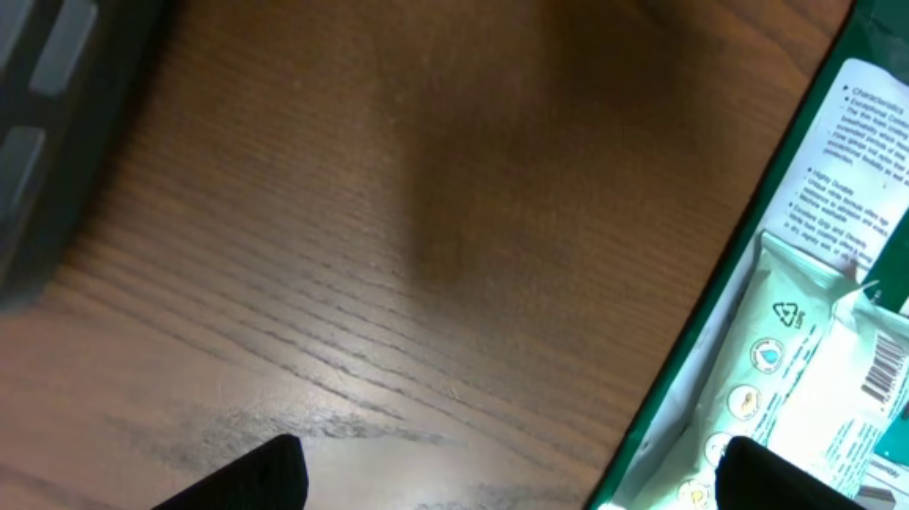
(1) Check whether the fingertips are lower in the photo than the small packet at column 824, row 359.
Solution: Yes.
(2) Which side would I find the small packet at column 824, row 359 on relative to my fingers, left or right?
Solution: Right, I think.
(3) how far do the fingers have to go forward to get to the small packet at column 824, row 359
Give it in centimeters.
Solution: Close to 8.5 centimeters.
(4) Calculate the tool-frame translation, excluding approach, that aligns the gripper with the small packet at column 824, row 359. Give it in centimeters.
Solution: You'd move 11.7 centimeters right and 3.5 centimeters down.
